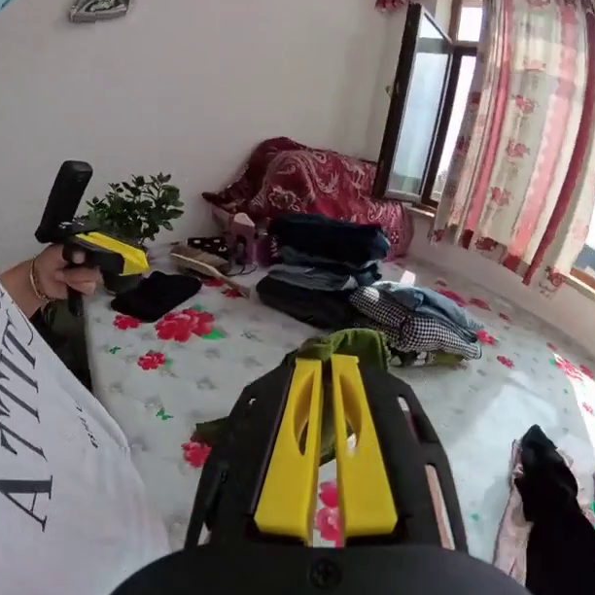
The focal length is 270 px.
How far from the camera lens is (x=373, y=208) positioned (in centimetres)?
163.9

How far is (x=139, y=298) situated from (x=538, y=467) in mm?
1288

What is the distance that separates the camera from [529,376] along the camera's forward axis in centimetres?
79.9

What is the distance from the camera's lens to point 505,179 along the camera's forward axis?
4.186 ft

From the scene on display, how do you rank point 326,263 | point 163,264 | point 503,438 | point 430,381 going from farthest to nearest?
point 163,264
point 326,263
point 430,381
point 503,438

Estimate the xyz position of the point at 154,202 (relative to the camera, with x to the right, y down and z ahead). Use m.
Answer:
(-0.534, -0.377, 0.955)

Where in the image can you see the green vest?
(354, 344)

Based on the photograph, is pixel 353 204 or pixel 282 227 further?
pixel 353 204

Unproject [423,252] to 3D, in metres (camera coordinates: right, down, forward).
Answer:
(0.892, -0.357, 1.866)

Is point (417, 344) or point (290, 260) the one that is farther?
point (290, 260)

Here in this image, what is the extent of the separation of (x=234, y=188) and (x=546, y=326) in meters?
2.003

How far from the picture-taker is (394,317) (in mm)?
720

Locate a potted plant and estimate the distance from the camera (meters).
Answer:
[134,208], 0.950 meters

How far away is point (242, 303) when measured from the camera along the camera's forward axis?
3.260 ft

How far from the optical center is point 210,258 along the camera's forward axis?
1.205 metres

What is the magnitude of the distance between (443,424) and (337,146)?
1.915 m

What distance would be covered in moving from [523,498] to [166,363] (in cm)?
92.6

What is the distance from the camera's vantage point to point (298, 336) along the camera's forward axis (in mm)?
833

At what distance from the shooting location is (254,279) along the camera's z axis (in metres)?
1.188
